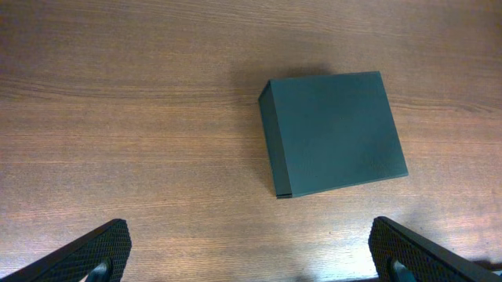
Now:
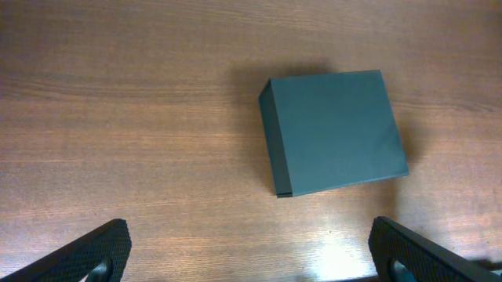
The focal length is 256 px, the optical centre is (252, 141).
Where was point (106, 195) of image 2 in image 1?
[106, 196]
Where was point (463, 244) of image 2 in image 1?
[462, 244]
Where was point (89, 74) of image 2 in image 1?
[89, 75]
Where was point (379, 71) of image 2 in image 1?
[378, 72]
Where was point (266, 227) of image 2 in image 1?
[266, 228]
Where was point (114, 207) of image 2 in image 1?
[114, 208]
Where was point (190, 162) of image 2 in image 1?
[190, 163]
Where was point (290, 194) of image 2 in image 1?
[290, 195]
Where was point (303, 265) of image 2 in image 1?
[304, 265]
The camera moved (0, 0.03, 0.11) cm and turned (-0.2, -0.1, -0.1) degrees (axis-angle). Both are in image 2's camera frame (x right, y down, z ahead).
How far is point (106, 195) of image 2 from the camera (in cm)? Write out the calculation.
Same point in image 1: (106, 196)
Lens distortion: small
Corrected for the turn = (106, 196) rotated by (0.2, 0.1, 0.1) degrees = (107, 195)
Disparity in x = 107 − 106 = 1 px, too small to triangulate
Estimated depth ≈ 38.7 cm
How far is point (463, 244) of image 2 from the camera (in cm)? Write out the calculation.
Same point in image 1: (462, 244)
Lens distortion: small
Corrected for the turn = (462, 244) rotated by (0.2, 0.1, 0.1) degrees = (462, 243)
Disparity in x = 462 − 463 = -1 px, too small to triangulate
Estimated depth ≈ 49.2 cm
